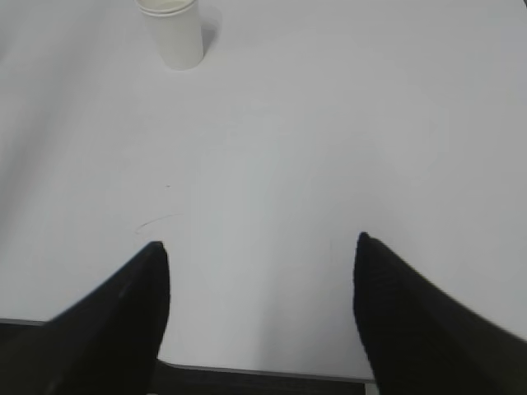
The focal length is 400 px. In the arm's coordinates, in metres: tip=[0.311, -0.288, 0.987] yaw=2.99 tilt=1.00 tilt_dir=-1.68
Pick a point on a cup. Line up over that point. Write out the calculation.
Cup: at (173, 20)
Where the gripper would land: (275, 379)
Offset right in the picture ~ -0.101 m
Offset up in the picture ~ 0.350 m
Picture right, in the arm's axes = (cos(yaw), sin(yaw)) = (cos(2.99), sin(2.99)) = (-0.989, 0.151)
Picture up, in the arm's axes = (-sin(yaw), cos(yaw)) = (-0.151, -0.989)
Move = offset right * picture right + offset up * picture up = -0.101 * (-0.989, 0.151) + 0.350 * (-0.151, -0.989) = (0.047, -0.361) m
Target = tip + move = (0.311, -0.288) + (0.047, -0.361) = (0.358, -0.649) m
Distance to move = sqrt(0.047**2 + (-0.361)**2) = 0.364 m
Lined up before moving (within 0.02 m)? 0.364 >= 0.02, so no
